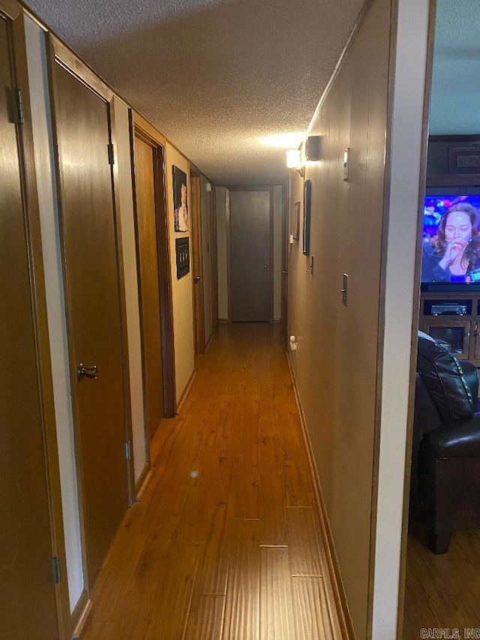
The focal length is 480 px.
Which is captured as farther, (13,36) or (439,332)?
(439,332)

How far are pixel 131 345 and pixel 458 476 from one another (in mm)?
1711

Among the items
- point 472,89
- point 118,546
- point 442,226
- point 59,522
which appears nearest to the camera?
point 59,522

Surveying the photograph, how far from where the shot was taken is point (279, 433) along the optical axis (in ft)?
11.3

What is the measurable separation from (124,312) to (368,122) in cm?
148

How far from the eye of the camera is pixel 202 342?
557cm

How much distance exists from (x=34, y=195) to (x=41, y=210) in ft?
0.28

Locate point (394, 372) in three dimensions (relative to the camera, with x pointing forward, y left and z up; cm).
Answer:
(133, -43, -15)

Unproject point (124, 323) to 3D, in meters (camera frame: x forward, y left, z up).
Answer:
(2.41, 0.59, -0.02)

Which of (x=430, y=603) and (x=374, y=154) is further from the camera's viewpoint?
(x=430, y=603)

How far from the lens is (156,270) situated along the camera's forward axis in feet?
11.2

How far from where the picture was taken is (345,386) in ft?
6.10

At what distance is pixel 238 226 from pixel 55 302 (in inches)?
227

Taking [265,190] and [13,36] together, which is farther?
[265,190]

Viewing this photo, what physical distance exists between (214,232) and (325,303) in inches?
171

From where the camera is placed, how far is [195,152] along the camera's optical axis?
4.01 metres

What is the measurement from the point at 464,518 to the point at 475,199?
3.66 m

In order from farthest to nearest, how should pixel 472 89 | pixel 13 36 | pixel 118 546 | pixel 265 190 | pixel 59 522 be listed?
pixel 265 190
pixel 472 89
pixel 118 546
pixel 59 522
pixel 13 36

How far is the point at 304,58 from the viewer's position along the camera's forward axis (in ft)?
5.96

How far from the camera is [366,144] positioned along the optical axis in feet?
4.91

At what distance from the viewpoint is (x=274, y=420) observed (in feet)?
12.0

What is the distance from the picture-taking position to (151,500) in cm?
262

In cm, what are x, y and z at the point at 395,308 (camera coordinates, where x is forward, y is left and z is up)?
(130, -43, 3)
